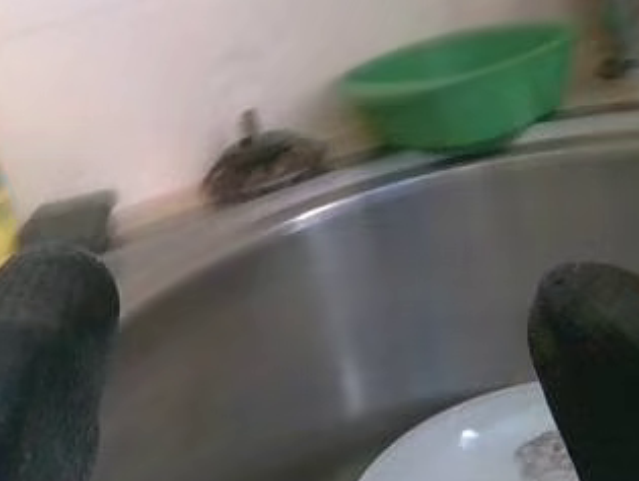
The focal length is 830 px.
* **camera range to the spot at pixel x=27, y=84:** 45.5 cm
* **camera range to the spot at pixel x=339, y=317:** 45.5 cm
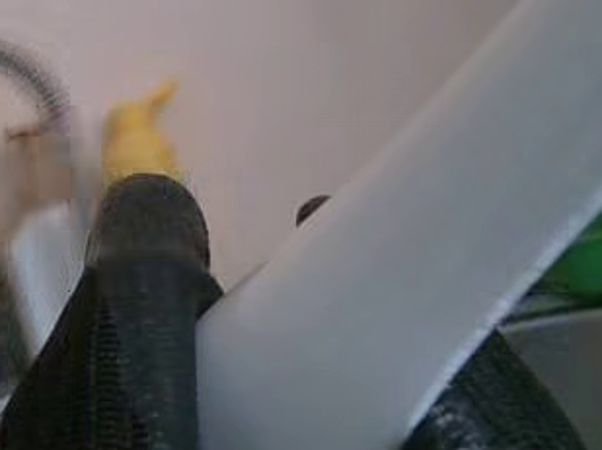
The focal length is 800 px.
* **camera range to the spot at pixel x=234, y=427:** 6.7 cm
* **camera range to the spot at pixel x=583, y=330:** 54.0 cm
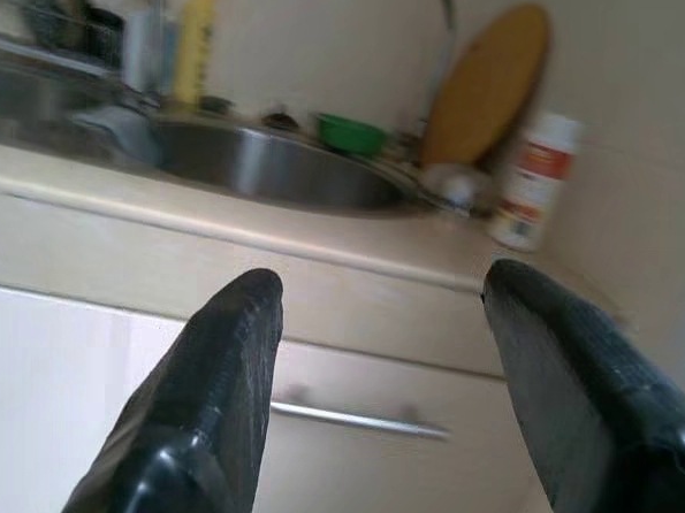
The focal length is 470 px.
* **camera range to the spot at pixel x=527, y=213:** 45.0 cm
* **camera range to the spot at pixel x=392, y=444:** 41.3 cm
